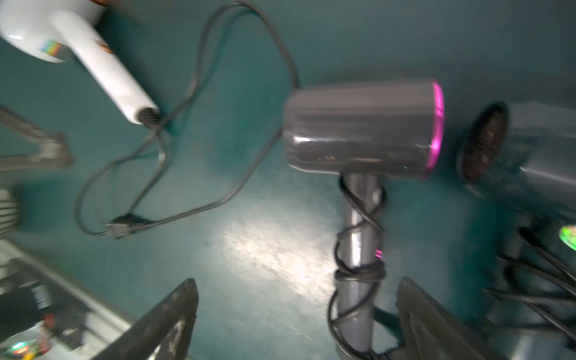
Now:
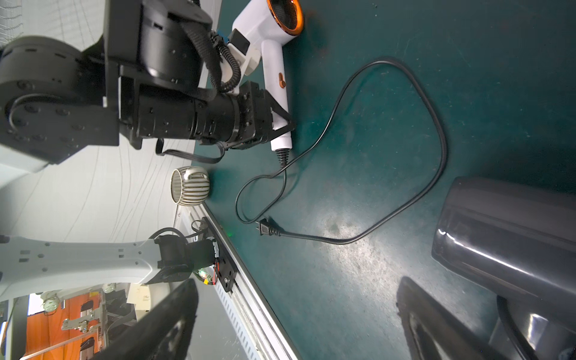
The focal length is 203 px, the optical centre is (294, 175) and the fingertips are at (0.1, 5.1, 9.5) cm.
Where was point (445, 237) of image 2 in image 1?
[292, 140]
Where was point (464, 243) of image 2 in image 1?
[307, 138]
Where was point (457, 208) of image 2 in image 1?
[297, 112]
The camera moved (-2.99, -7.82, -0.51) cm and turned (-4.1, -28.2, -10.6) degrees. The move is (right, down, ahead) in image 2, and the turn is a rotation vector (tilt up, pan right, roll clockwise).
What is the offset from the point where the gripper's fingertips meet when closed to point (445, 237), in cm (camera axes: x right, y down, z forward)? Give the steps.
Same point in image 1: (292, 140)
Lens distortion: small
Corrected for the turn = (292, 140) rotated by (4.1, 28.2, 10.6) degrees = (410, 129)
Shift in y = 129 - 237 = -108 px
Pixels from centre = 129 - 175 = -46 px
Depth = (focal length * move down - pixels from centre * move ahead) / shift = (203 * (-7.82) - (-46) * (-0.51)) / (-108) = (-1587.46 - 23.46) / (-108) = -1610.92 / (-108) = 14.9 cm
Right of the camera ~ 11.0 cm
Down from the camera ~ 4.3 cm
From the fingertips = (right, down, depth) - fingertips = (11.0, 4.3, 14.9) - (0.1, 5.1, 9.5) = (10.9, -0.8, 5.4) cm
Between the fingers? no
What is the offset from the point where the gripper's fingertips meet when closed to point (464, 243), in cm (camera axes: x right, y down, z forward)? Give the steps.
Same point in image 1: (307, 138)
Lens distortion: small
Corrected for the turn = (307, 138) rotated by (4.1, 28.2, 10.6) degrees = (431, 128)
Shift in y = 128 - 243 = -115 px
Pixels from centre = 128 - 175 = -47 px
Depth = (focal length * move down - pixels from centre * move ahead) / shift = (203 * (-7.82) - (-47) * (-0.51)) / (-115) = (-1587.46 - 23.97) / (-115) = -1611.43 / (-115) = 14.0 cm
Right of the camera ~ 11.7 cm
Down from the camera ~ 4.4 cm
From the fingertips = (right, down, depth) - fingertips = (11.7, 4.4, 14.0) - (0.1, 5.1, 9.5) = (11.6, -0.7, 4.5) cm
Between the fingers? no
